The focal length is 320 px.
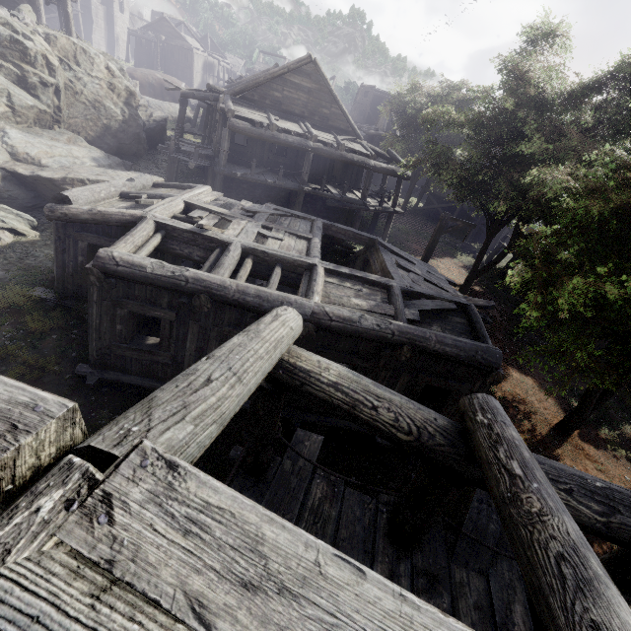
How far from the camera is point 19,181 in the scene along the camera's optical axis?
12.4 meters

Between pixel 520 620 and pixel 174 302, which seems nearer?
pixel 520 620

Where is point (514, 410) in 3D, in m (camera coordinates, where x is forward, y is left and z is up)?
(11.55, -7.27, -3.48)

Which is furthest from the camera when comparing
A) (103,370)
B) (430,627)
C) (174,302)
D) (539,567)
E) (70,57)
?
(70,57)

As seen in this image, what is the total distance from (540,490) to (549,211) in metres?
17.2

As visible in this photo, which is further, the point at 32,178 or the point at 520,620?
the point at 32,178

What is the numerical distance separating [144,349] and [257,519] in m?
6.96

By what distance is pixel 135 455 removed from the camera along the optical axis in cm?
125

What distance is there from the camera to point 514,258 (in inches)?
934

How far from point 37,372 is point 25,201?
9.40 m

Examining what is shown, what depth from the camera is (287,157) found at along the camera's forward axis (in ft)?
63.3

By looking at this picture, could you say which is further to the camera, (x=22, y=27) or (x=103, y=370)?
(x=22, y=27)

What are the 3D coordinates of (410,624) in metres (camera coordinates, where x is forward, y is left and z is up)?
(1.07, -0.32, -1.05)

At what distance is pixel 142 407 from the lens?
4.90 feet

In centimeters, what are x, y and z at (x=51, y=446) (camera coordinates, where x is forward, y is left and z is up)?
(133, 111, -55)

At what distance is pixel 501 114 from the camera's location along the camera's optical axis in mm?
13789

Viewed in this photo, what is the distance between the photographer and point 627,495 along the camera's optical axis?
119 inches

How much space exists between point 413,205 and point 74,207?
36002 mm

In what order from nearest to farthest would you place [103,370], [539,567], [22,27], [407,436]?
[539,567], [407,436], [103,370], [22,27]

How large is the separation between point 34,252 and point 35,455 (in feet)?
42.6

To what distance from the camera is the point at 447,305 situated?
833 centimetres

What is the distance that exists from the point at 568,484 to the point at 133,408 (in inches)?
150

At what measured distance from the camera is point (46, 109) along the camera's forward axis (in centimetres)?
1526
